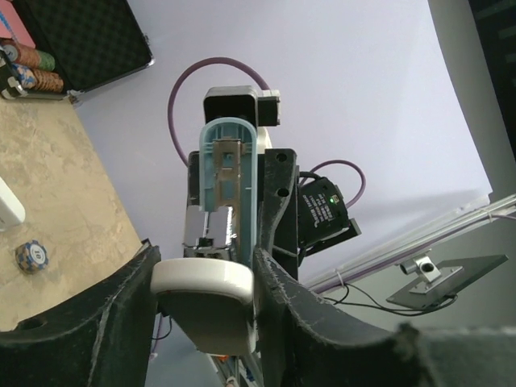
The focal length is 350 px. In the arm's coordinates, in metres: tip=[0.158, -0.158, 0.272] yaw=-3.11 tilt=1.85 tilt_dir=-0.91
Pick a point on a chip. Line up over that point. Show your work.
Chip: pixel (30, 256)
Going straight down, the gripper lands: left of the image
Error right in the image ≈ -0.013 m (measured in the arm's xy plane; from this camera angle, the point appears right of the landing spot)
Error up in the image ≈ 0.271 m
Image right, in the arm's axes = (cos(yaw), sin(yaw)) = (cos(-3.11), sin(-3.11)) = (-1.000, -0.032)
Image up, in the arm's axes = (-sin(yaw), cos(yaw)) = (0.032, -1.000)
Move = error right * image right + error up * image up = -0.013 * (-1.000, -0.032) + 0.271 * (0.032, -1.000) = (0.022, -0.271) m
Target = tip + move = (0.158, -0.158) + (0.022, -0.271) = (0.180, -0.429) m
Length of the move = sqrt(0.022^2 + (-0.271)^2) = 0.272 m
Lined up before the move (within 0.02 m)? 0.272 >= 0.02, so no
